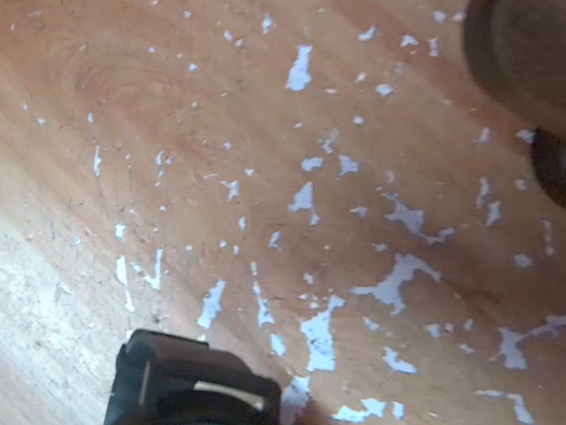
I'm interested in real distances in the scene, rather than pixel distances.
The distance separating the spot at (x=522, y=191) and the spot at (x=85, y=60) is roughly 15 centimetres.
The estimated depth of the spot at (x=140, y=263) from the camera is 16 centimetres.
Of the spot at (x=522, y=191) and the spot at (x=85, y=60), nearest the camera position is the spot at (x=85, y=60).
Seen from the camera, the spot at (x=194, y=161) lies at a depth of 16 centimetres.
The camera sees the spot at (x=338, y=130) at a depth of 17 centimetres.
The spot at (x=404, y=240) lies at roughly 17 centimetres from the camera.
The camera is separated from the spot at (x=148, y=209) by 16 centimetres.
